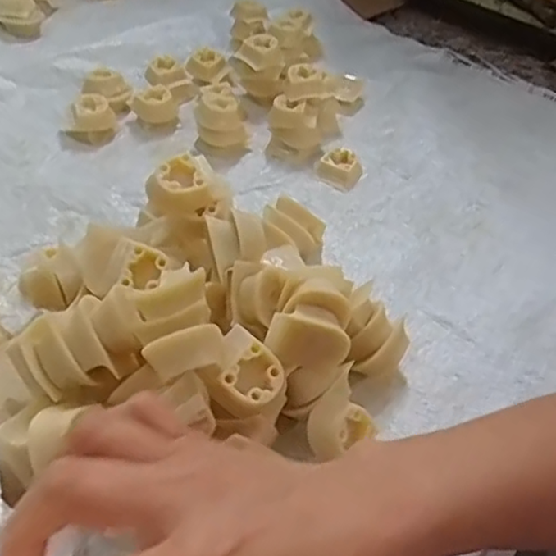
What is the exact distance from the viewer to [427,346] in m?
0.436

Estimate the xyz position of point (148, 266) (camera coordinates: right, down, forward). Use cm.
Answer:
(-7.9, -0.7, 39.0)

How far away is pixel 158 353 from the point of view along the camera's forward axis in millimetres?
311

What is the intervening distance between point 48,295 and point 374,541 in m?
0.272

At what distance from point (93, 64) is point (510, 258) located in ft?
1.511

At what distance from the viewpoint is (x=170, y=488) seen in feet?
0.701

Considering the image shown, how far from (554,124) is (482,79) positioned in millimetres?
109

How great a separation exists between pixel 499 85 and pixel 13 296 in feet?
1.845

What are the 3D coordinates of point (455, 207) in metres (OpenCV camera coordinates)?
(0.157, -0.062, 0.541)

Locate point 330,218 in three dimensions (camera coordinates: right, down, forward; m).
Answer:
(0.044, -0.051, 0.529)

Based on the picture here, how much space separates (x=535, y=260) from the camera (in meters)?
0.493

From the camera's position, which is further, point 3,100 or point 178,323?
point 3,100

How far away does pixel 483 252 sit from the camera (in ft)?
1.639

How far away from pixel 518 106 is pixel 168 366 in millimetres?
539

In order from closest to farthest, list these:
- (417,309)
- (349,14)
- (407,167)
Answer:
(417,309)
(407,167)
(349,14)

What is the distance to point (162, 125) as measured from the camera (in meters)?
0.608

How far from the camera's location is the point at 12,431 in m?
0.315

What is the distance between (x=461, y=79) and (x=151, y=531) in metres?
0.641

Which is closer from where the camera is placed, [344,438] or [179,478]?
[179,478]

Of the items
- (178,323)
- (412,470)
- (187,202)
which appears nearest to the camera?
(412,470)

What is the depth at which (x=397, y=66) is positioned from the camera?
2.419 feet

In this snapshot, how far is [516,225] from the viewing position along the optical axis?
0.523 metres
